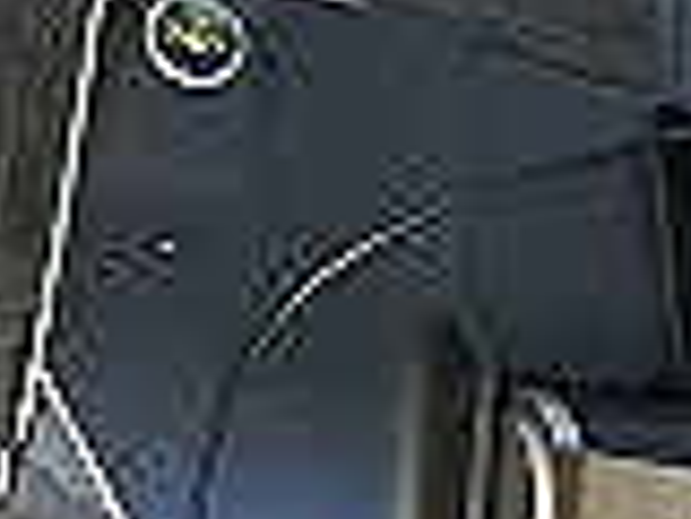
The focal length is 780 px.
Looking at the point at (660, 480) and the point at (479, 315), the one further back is the point at (479, 315).
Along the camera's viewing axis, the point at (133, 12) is eighteen inches out.
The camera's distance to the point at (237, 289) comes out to seventeen inches.
